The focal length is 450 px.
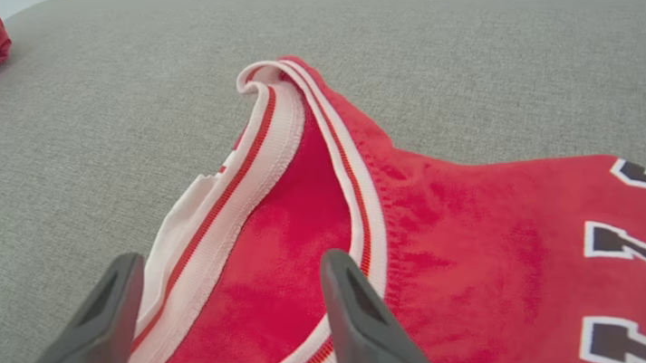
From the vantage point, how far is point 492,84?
27.3 cm

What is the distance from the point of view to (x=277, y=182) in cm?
17.9

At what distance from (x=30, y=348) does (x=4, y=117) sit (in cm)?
21.0

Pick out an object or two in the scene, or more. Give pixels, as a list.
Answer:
- jersey [481, 255]

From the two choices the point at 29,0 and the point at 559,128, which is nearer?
the point at 559,128

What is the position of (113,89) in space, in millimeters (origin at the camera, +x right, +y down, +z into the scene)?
(-151, -68, 316)

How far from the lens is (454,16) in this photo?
0.344 metres

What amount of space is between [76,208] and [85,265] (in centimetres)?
4.3

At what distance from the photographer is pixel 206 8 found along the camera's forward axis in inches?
16.23

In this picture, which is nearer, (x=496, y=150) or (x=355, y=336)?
(x=355, y=336)

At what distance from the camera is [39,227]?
0.230 meters

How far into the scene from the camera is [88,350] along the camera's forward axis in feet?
0.234

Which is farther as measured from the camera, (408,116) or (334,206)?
(408,116)

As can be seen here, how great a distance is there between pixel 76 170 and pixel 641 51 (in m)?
0.335

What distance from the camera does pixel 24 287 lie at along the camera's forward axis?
8.09 inches

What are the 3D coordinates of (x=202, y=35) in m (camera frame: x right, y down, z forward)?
(-0.096, -0.115, 0.362)

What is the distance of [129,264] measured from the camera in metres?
0.096

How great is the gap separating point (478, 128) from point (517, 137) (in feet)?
0.060
